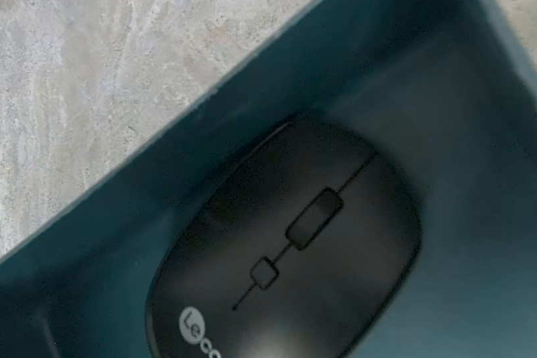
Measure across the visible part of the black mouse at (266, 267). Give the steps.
True size ≈ 5.9 cm
Edge pixels: (199, 212), (357, 342)
Size in the image = √((357 - 199)² + (342 - 212)²) = 205 px
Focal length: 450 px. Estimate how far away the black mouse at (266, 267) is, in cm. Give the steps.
Depth = focal length · true size / size in the image = 450 · 5.9 / 205 = 13.0 cm
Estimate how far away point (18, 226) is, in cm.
34.9
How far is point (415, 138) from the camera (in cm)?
14.2
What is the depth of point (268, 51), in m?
0.10
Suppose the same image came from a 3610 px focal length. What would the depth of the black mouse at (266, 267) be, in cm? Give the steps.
Depth = focal length · true size / size in the image = 3610 · 5.9 / 205 = 103.9 cm
